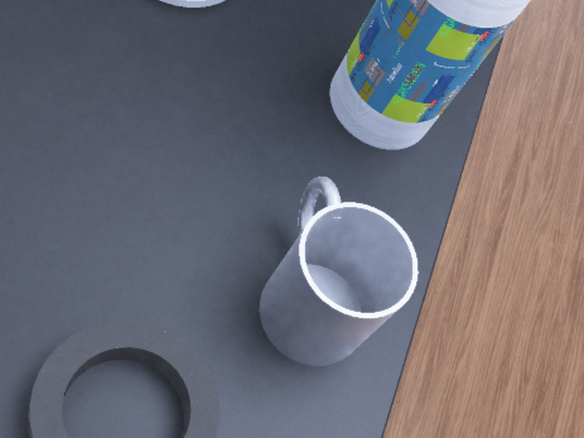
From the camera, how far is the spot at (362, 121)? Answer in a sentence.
From the viewpoint of this photo, the spot at (362, 121) is 684 millimetres away.
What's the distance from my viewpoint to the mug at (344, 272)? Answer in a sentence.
The camera is separated from the mug at (344, 272) by 630 millimetres.
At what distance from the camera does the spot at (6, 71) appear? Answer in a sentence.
The depth of the spot at (6, 71) is 638 millimetres.
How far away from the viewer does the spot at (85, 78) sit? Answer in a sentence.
The photo places the spot at (85, 78) at a depth of 654 millimetres.
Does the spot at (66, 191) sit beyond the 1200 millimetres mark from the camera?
No
